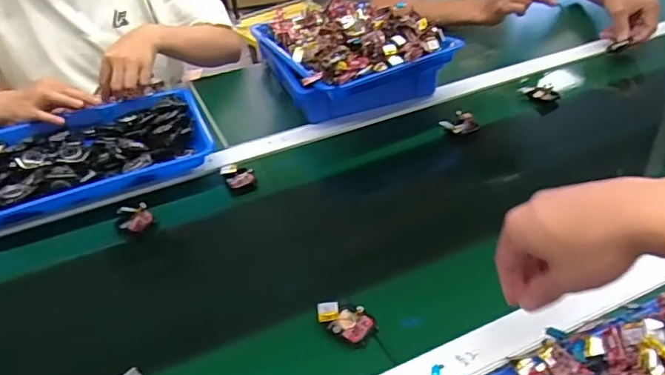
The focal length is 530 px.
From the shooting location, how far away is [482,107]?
3.974 ft

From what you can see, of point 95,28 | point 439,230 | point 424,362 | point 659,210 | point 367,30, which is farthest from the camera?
point 439,230

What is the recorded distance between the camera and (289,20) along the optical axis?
2.792ft

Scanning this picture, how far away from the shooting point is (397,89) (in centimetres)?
80.8

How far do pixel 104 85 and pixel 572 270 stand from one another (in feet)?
2.390

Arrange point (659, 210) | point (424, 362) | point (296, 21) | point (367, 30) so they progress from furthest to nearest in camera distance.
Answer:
point (296, 21) → point (367, 30) → point (424, 362) → point (659, 210)

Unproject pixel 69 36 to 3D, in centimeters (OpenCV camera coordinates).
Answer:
(-46.0, -26.5, 93.5)

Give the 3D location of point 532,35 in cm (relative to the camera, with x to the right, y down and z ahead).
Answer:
(50.4, -38.2, 131.7)

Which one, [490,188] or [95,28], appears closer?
[95,28]

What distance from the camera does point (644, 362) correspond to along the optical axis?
37.6 centimetres

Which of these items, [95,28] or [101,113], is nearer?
[101,113]

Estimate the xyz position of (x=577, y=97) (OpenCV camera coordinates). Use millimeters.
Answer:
(586, -215, 1247)

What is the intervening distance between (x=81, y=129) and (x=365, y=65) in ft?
1.473

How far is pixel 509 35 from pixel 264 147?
894 millimetres

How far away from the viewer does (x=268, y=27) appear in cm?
86.7

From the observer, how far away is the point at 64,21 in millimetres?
927

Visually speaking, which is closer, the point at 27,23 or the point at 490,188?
the point at 27,23

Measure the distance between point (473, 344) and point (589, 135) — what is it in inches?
38.73

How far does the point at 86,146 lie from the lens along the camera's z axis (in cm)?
72.4

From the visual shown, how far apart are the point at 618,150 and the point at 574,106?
6.04 inches

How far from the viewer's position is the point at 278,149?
2.564ft

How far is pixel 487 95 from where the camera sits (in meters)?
1.196

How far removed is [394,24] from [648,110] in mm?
730
